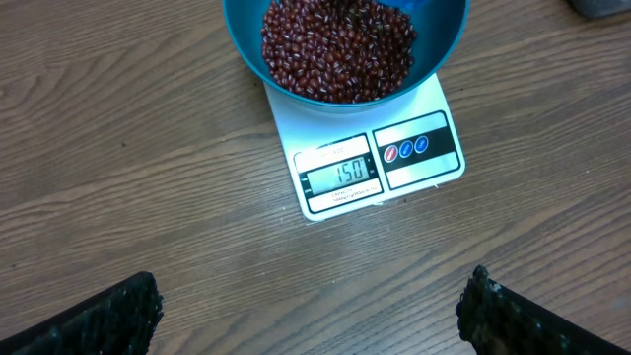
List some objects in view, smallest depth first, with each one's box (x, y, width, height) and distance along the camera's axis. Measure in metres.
blue bowl: [222, 0, 247, 107], 0.235 m
white digital kitchen scale: [265, 74, 200, 147], 0.283 m

